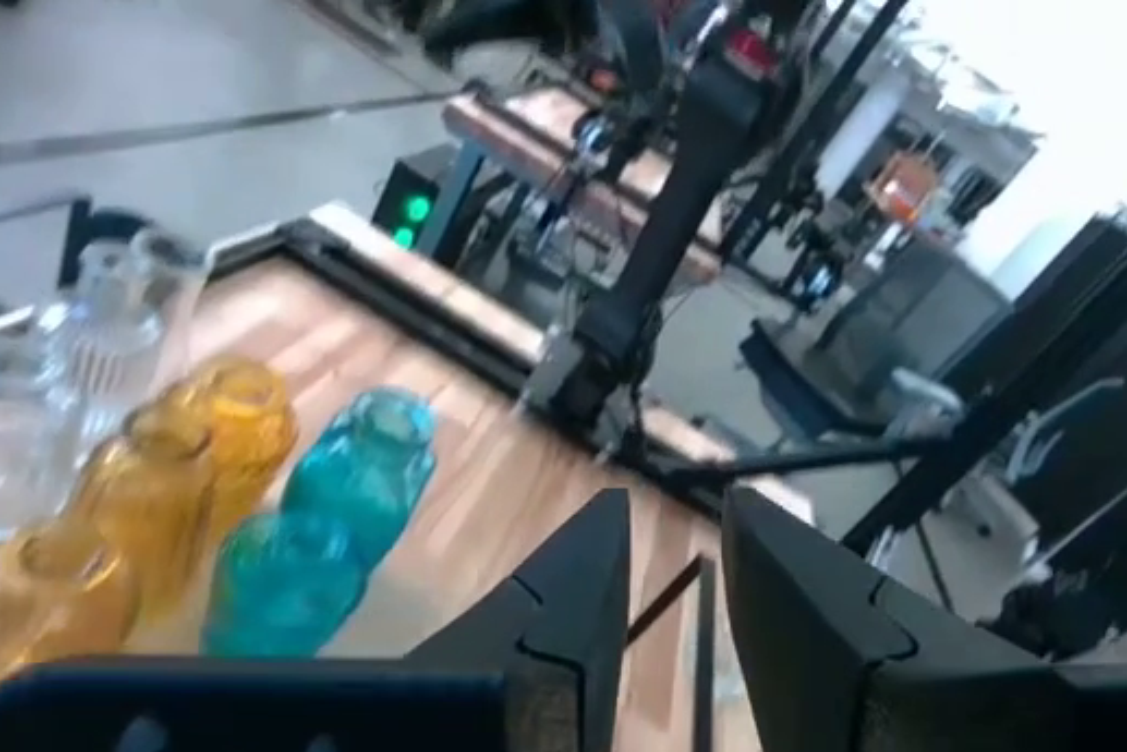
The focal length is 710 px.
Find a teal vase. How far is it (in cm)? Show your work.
Position in the image: (362, 471)
Opposite edges: (323, 434), (420, 500)
Size in the image = √((420 - 323)² + (500 - 434)²) = 117 px
True size ≈ 6.3 cm
Depth = focal length · true size / size in the image = 710 · 6.3 / 117 = 38.2 cm
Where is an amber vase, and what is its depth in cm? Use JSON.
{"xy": [149, 469], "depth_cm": 31.0}
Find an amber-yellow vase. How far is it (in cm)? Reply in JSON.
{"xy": [42, 609], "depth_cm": 25.8}
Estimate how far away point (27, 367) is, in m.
0.324
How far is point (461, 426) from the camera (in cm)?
71.0
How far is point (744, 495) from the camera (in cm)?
10.0
